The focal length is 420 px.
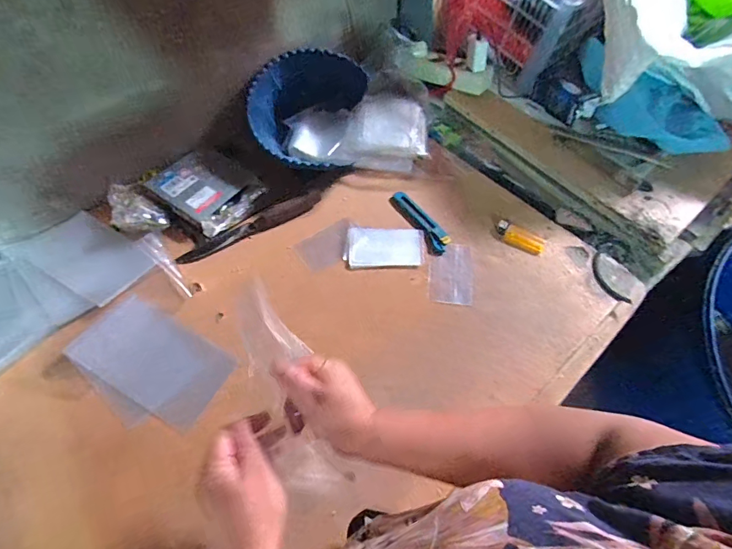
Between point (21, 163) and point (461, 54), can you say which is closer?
point (21, 163)

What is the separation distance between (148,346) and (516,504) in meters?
0.52

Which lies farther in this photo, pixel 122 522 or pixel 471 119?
pixel 471 119

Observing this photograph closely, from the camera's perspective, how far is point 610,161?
74.2 centimetres

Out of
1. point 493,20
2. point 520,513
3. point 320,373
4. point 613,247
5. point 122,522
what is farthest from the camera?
point 493,20

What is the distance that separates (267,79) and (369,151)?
0.22 metres

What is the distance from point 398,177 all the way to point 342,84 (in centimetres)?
21.0

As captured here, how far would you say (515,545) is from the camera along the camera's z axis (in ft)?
0.72

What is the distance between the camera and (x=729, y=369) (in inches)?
47.33

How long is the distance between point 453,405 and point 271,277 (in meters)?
0.33

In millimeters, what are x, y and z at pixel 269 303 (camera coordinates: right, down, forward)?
(-147, 45, 641)

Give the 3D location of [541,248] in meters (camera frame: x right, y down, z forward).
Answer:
(0.283, -0.042, 0.672)

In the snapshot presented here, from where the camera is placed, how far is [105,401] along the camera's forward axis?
0.55 m

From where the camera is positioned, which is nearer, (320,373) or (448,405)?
(320,373)

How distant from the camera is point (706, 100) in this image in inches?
31.23

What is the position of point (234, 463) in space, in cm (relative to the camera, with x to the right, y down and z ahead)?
(-11.0, 15.8, 35.3)

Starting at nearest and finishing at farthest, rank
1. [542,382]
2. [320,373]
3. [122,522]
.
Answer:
[320,373]
[122,522]
[542,382]

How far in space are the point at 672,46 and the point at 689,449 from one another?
0.77 m

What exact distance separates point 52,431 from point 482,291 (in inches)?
23.75

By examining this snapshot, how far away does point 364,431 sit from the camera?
0.35 meters

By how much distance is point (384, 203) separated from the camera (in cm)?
73.6

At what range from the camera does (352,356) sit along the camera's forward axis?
0.61 metres

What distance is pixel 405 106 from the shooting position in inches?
31.07
